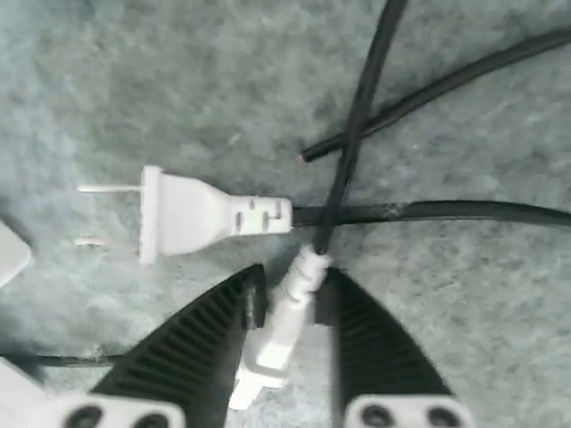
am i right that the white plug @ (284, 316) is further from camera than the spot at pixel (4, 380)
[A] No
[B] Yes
[A]
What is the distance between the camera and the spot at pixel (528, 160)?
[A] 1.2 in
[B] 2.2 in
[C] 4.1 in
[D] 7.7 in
[C]
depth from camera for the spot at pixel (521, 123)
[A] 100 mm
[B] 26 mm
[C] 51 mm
[A]
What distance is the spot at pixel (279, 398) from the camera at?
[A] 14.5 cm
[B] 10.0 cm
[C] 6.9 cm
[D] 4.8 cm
[A]
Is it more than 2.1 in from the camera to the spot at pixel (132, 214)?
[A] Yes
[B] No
[A]
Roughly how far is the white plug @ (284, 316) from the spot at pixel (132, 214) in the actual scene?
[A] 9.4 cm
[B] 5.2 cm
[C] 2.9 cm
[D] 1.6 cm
[B]
